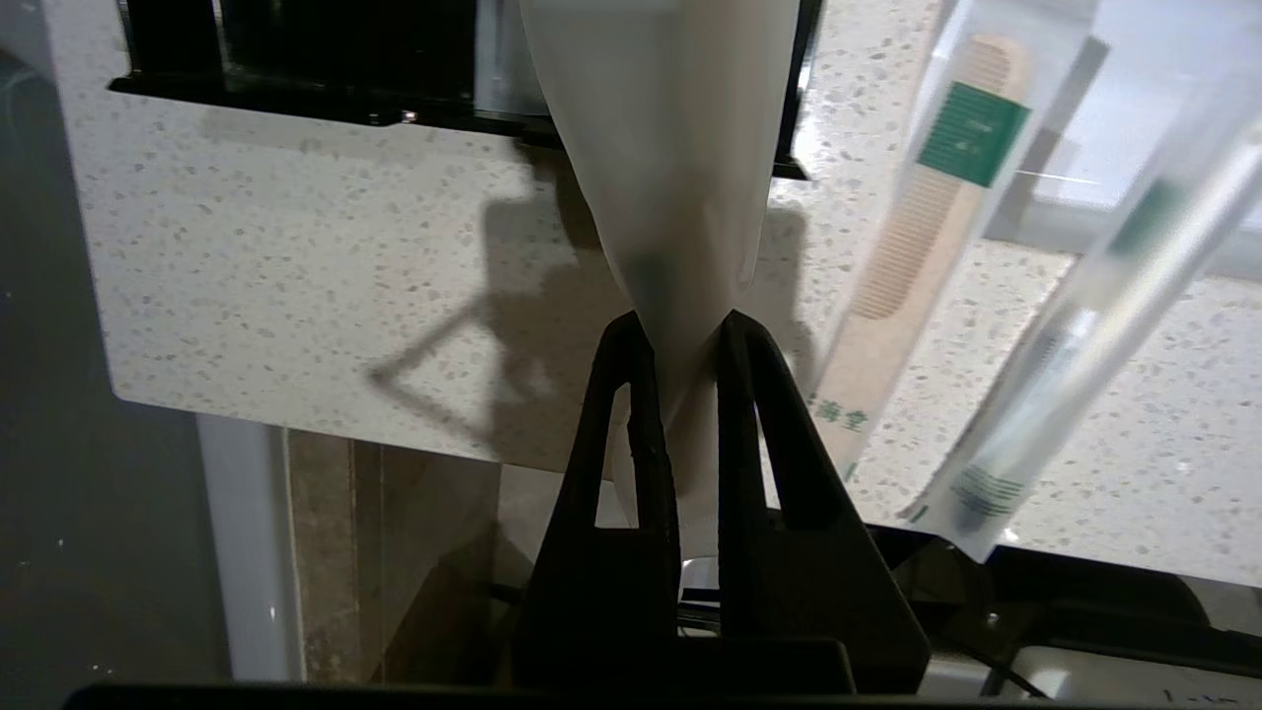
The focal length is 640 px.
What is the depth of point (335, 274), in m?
0.262
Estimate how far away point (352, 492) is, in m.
0.624
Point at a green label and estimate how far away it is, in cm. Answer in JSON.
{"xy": [979, 121], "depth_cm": 22.1}
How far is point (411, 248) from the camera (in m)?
0.256
